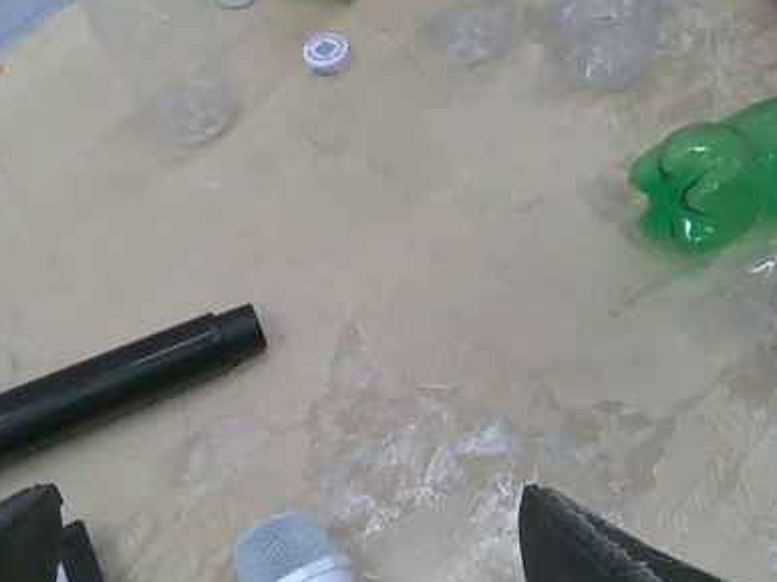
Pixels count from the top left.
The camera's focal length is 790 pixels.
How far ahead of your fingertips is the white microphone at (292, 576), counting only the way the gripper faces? 0.07 meters
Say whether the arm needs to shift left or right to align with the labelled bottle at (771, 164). right
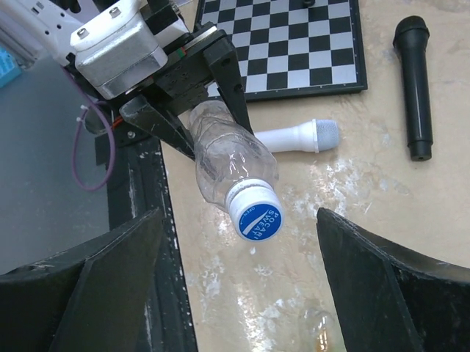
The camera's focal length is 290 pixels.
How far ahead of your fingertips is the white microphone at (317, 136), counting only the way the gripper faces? 0.22 meters
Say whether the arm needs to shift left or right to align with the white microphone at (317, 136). right
